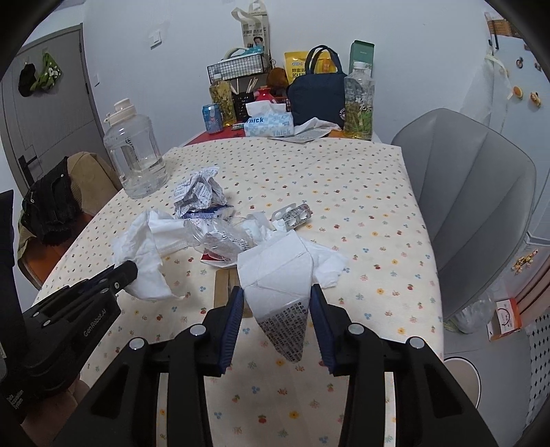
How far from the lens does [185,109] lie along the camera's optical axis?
963 millimetres

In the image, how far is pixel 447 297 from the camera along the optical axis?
394mm

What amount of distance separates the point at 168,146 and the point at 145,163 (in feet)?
3.195

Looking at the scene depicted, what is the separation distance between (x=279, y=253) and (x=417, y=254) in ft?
0.668

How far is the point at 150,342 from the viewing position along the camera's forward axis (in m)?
0.177

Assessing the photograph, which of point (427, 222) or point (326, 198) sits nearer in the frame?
point (326, 198)

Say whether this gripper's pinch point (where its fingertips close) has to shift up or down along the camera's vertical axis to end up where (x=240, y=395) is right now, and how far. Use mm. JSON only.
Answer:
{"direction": "down", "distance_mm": 99}

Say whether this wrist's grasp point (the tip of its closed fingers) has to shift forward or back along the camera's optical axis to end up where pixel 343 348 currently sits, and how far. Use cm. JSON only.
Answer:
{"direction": "back", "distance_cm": 5.9}

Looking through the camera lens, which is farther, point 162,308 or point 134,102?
point 134,102

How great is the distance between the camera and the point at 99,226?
35.1 centimetres

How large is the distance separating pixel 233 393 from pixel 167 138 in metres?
1.388

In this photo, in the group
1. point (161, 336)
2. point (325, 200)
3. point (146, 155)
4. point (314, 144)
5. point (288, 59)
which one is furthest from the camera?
point (288, 59)

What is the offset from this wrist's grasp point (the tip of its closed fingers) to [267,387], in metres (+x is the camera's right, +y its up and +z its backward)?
(-0.007, -0.091, -0.016)

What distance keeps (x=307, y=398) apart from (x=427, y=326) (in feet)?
0.448

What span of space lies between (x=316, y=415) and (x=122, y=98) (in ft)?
5.711

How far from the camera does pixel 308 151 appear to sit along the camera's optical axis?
1.530 feet

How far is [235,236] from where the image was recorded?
210mm

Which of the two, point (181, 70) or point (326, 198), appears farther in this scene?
point (181, 70)

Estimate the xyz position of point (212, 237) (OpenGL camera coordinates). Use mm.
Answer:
(-63, -1, -206)

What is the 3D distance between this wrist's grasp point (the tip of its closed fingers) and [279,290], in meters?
0.011

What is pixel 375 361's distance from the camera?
57 millimetres

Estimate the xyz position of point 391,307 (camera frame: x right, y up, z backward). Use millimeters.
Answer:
(119, -73, -183)

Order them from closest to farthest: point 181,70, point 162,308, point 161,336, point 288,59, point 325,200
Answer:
point 161,336
point 162,308
point 325,200
point 288,59
point 181,70

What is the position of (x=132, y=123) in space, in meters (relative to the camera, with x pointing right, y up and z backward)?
(-0.291, 0.231, -0.315)

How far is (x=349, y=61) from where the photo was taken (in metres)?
0.628

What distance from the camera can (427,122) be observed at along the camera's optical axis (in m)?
0.430

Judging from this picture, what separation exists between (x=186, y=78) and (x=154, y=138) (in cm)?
79.6
